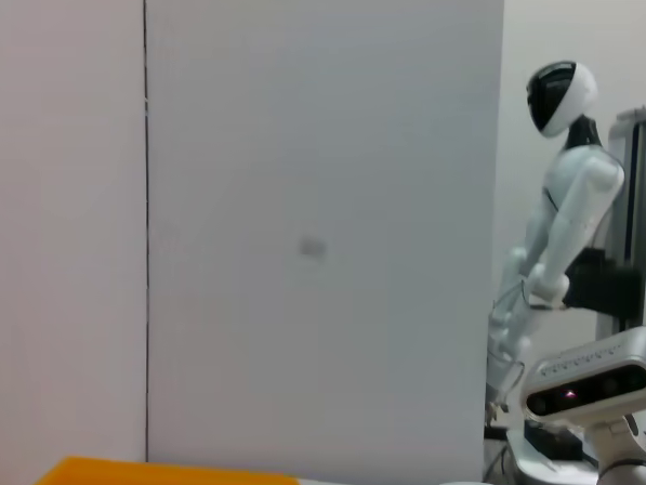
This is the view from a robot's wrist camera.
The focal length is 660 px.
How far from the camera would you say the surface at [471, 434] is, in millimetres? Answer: 773 mm
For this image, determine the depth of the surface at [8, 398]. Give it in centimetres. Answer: 51.8 cm
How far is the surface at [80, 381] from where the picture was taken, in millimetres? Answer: 635 mm
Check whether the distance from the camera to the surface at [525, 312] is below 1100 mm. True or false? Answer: False
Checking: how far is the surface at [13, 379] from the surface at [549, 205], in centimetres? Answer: 166.2 cm
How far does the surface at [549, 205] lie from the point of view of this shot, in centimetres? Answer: 191.1 cm
